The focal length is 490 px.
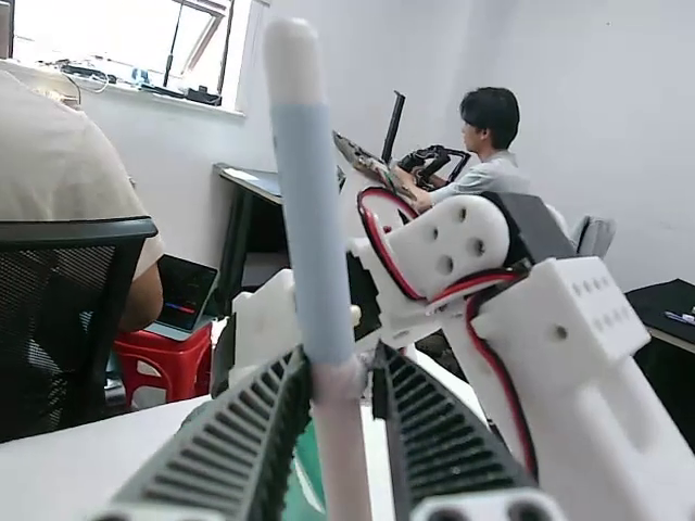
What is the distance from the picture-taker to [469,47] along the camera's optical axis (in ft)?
10.433

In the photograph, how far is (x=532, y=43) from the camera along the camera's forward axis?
2.870 m

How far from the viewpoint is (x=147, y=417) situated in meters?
0.523

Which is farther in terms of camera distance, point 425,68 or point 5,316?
point 425,68

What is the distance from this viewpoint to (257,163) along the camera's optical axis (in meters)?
2.697

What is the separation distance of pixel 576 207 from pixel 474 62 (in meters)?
1.192

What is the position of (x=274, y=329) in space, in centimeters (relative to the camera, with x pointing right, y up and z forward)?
(-2.9, -2.6, 19.0)

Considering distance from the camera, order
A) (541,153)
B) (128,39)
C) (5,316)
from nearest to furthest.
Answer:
(5,316)
(128,39)
(541,153)

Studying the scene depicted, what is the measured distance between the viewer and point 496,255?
0.144 metres

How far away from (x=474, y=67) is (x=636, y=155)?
3.952ft

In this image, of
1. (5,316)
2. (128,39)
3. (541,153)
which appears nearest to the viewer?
(5,316)

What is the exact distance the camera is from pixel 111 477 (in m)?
0.434

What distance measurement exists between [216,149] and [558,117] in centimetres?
186.9

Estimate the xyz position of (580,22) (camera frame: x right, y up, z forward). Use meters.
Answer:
(1.251, 1.294, 2.658)

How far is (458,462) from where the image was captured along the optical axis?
86 mm

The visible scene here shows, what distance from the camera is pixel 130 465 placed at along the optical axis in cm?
45.4

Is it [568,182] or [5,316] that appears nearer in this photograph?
[5,316]

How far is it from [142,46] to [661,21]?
95.63 inches

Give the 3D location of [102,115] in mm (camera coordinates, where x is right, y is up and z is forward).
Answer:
(-1064, 631, 2127)

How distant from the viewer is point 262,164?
8.907 feet

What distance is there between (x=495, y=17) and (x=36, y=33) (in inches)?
98.43

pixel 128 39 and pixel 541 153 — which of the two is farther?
pixel 541 153

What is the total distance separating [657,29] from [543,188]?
2.988 ft
